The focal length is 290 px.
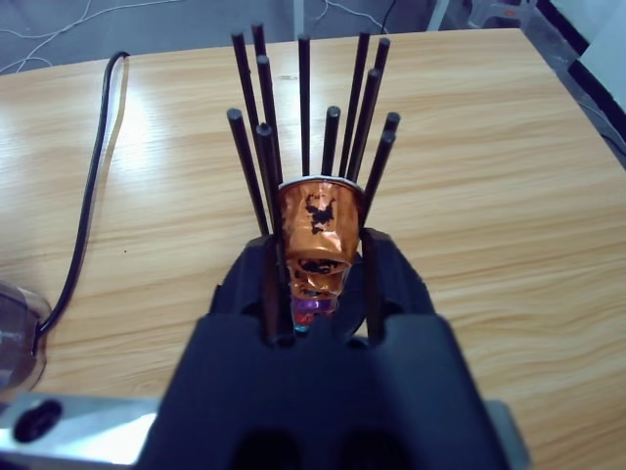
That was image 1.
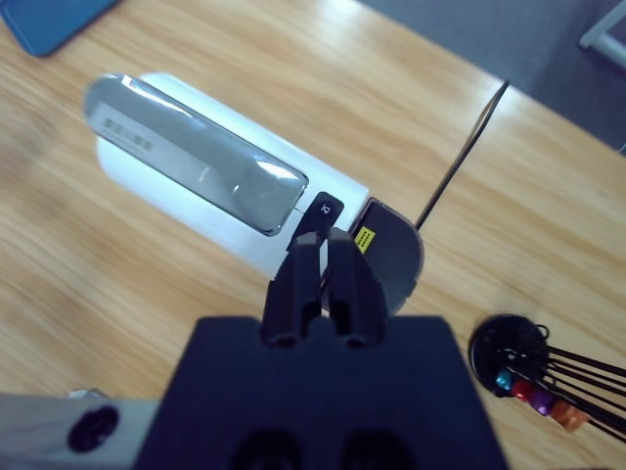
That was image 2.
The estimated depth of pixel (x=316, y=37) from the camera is 45 cm.
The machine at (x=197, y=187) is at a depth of 20 cm.
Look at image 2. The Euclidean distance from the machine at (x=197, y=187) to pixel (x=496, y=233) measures 41 cm.
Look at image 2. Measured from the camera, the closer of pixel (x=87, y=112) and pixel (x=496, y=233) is pixel (x=87, y=112).
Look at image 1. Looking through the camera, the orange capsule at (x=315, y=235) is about 10 cm away.
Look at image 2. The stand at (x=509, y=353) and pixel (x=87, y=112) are 52 cm apart.
